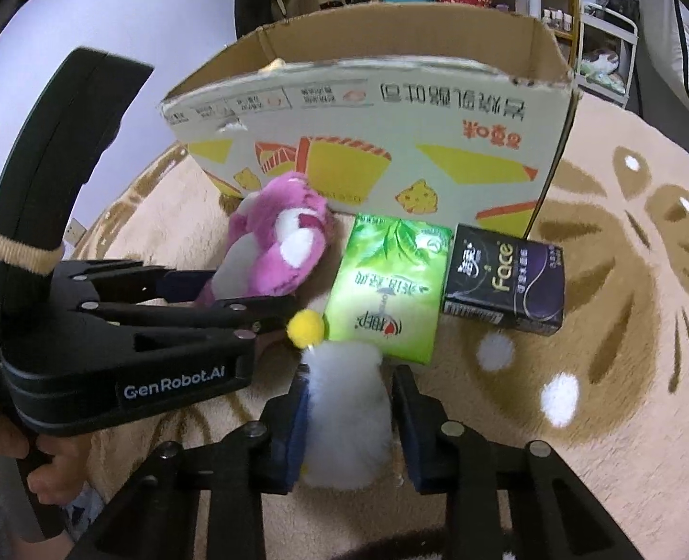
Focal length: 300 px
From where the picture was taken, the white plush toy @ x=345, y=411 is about 95mm away.
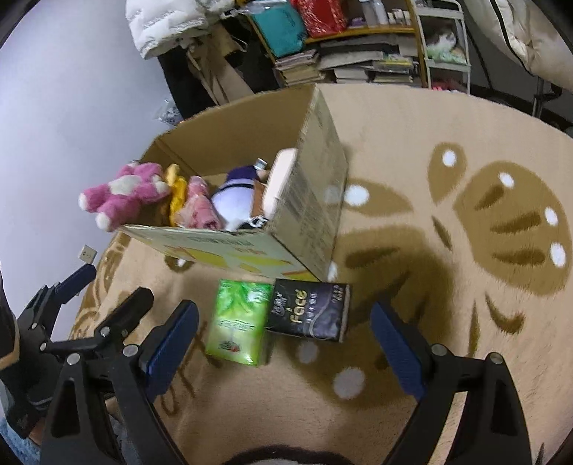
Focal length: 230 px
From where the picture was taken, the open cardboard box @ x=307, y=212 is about 148mm away.
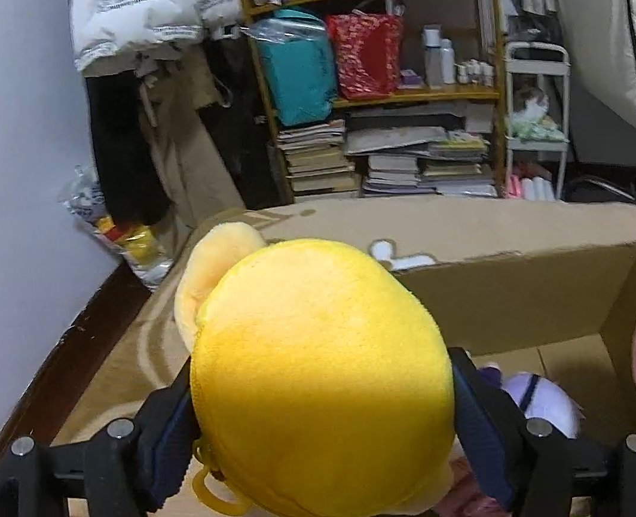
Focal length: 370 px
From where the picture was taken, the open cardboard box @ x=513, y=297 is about 226mm away.
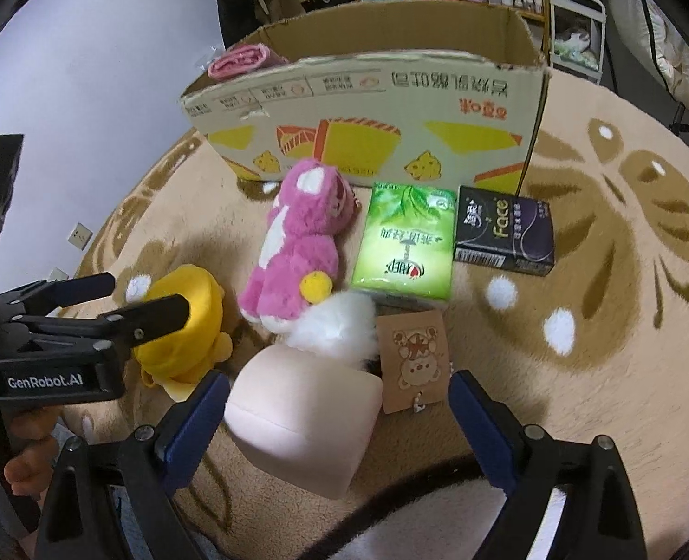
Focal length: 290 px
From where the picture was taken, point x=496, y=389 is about 131mm away.
